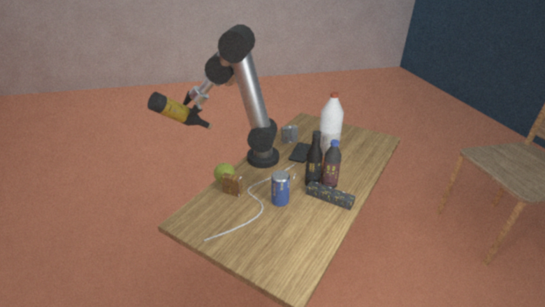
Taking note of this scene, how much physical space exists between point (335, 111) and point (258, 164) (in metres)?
0.377

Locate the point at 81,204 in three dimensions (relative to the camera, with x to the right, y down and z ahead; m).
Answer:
(-1.275, 0.340, 1.985)

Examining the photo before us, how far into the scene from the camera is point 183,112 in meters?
1.263

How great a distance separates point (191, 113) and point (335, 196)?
2.170 feet

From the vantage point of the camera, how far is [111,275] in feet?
5.056

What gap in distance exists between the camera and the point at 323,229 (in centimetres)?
102.4

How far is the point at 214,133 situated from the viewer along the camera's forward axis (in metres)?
2.795

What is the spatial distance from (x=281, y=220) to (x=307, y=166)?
0.772 feet

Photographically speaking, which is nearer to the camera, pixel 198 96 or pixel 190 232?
pixel 190 232

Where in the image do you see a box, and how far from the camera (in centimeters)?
[330,195], 111.4 centimeters

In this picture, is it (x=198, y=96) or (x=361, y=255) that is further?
(x=361, y=255)

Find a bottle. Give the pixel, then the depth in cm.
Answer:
[314,159], 113.4 cm

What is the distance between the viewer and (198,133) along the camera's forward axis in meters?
2.806

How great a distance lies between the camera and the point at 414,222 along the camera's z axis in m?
1.885

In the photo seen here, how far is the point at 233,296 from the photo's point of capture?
1.459 m

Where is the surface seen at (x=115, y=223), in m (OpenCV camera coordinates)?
(-0.969, 0.431, 1.846)

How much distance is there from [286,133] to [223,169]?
1.344ft

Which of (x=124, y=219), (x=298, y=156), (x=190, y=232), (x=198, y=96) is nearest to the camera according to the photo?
(x=190, y=232)

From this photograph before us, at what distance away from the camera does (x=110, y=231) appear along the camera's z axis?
1.789m
